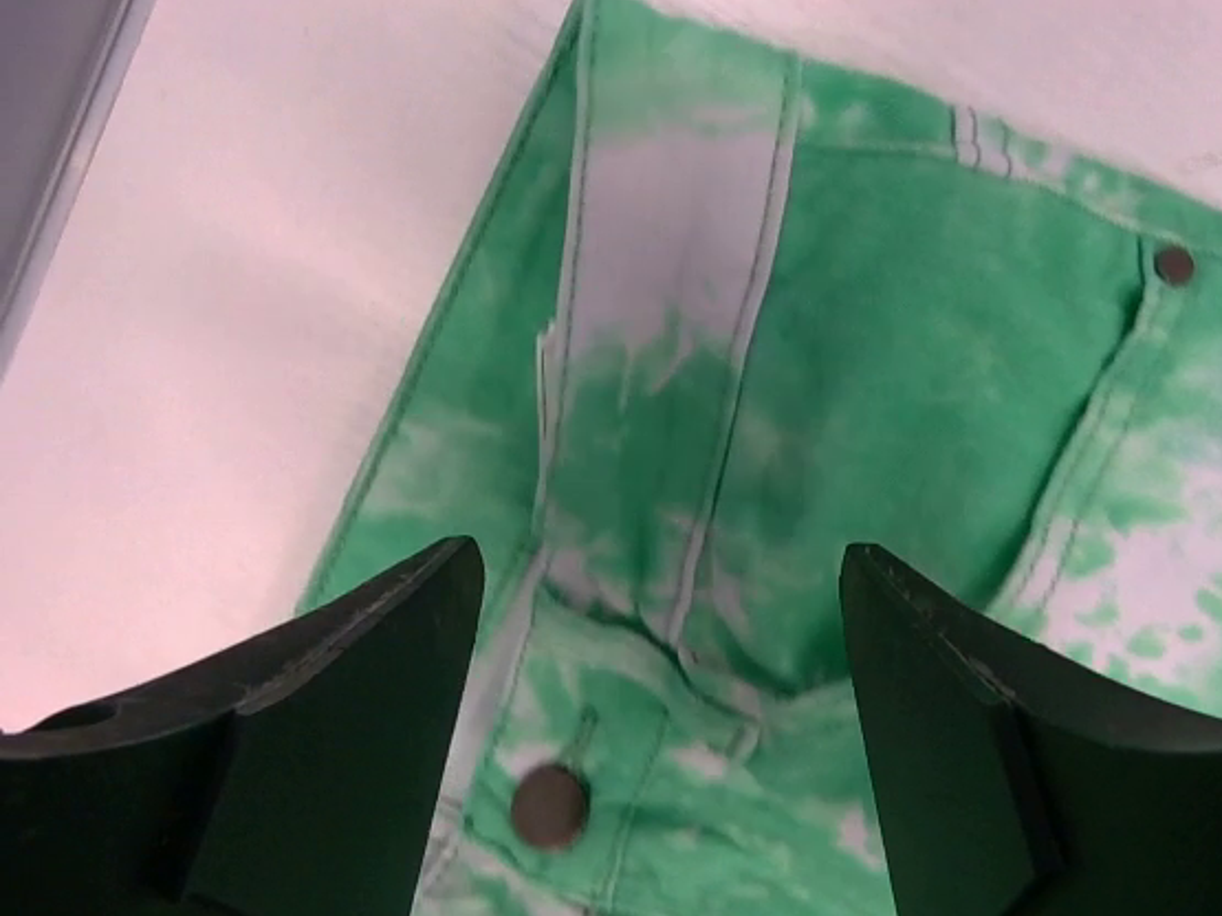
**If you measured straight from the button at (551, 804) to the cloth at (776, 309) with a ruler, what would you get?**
roughly 0.115 m

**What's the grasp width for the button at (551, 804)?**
roughly 0.017 m

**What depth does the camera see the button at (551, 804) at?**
roughly 0.184 m

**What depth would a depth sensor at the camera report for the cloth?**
roughly 0.168 m

